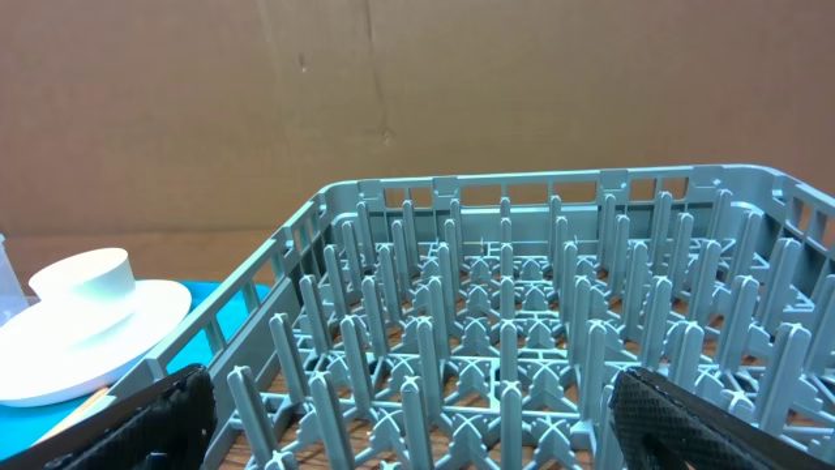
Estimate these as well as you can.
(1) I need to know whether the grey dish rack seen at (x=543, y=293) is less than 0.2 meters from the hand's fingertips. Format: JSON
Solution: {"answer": false}
